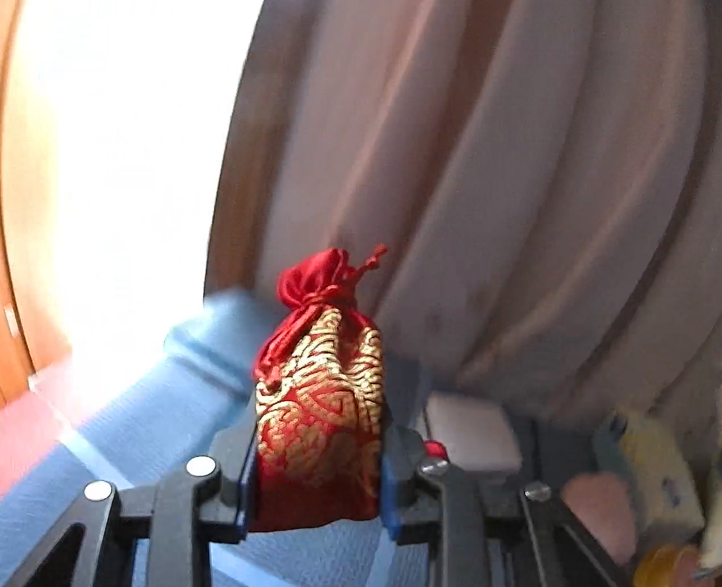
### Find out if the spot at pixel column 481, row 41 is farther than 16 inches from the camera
no

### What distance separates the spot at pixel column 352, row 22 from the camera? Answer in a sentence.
Its depth is about 8.7 inches.

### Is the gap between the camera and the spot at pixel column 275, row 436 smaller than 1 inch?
no

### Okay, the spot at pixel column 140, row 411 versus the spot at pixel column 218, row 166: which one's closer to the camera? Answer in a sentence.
Pretty sure it's the spot at pixel column 140, row 411.

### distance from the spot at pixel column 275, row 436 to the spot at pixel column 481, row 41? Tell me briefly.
Best guess: 8.9 inches.

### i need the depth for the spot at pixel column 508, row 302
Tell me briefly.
Somewhere near 10.0 inches.

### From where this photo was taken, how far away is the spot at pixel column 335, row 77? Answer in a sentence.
It's roughly 9.6 inches from the lens.

